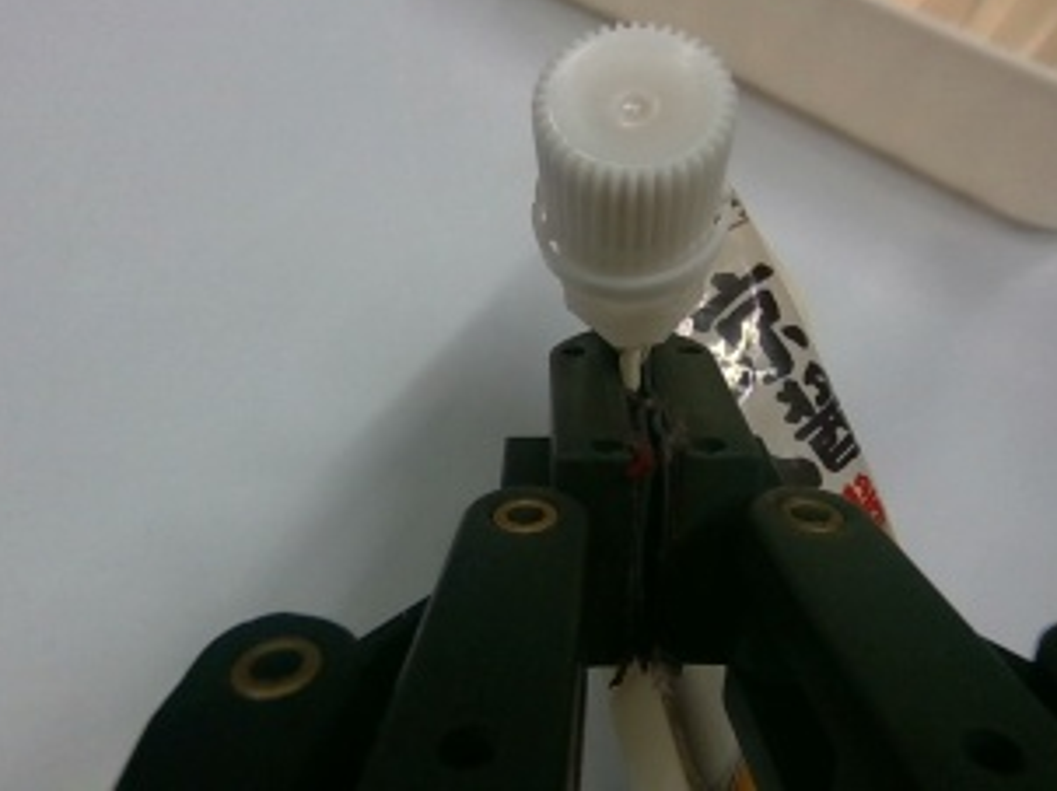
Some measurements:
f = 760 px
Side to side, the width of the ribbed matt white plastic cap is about 2.0 cm.
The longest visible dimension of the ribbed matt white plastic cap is 3.8 cm.
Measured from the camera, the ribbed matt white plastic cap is 8.0 cm away.
